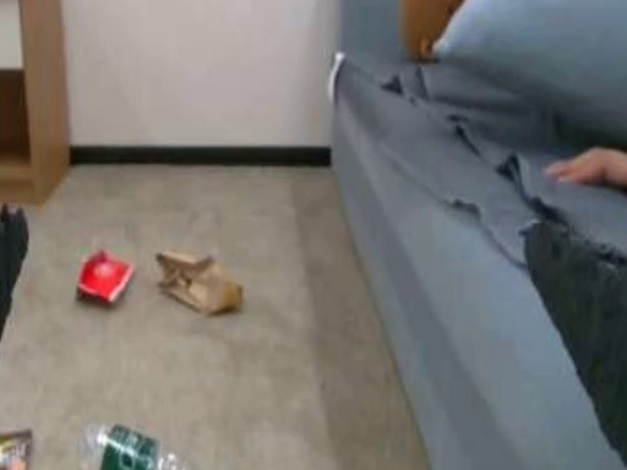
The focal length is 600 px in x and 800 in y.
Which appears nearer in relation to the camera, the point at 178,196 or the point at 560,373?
the point at 560,373

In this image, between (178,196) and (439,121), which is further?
(178,196)

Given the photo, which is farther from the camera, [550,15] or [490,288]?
[550,15]

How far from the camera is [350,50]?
1.655 m

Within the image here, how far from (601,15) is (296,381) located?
544 mm

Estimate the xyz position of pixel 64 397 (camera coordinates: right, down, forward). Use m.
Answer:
(-0.379, 0.186, 0.857)

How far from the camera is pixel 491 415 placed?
0.591 meters

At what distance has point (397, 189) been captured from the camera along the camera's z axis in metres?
0.866

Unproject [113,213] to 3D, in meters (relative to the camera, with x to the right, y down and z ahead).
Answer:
(-0.516, -0.041, 1.467)

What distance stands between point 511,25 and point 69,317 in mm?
800

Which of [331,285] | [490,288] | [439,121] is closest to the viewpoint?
[490,288]

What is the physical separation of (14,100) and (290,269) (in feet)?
3.329

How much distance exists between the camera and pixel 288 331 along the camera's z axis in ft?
3.482

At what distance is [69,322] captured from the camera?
1027 millimetres

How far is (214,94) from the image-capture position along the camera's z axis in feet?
5.901

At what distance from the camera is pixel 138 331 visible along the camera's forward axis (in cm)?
102.2

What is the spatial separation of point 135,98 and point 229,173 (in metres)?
0.341

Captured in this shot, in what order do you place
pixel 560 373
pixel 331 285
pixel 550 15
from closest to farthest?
pixel 560 373, pixel 550 15, pixel 331 285

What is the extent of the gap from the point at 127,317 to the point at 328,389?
390mm

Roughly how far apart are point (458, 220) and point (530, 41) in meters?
0.217

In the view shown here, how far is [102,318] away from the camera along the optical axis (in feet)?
3.450

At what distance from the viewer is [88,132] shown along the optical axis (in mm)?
1780

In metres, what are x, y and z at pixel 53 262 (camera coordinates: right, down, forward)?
(-0.567, 0.045, 1.225)
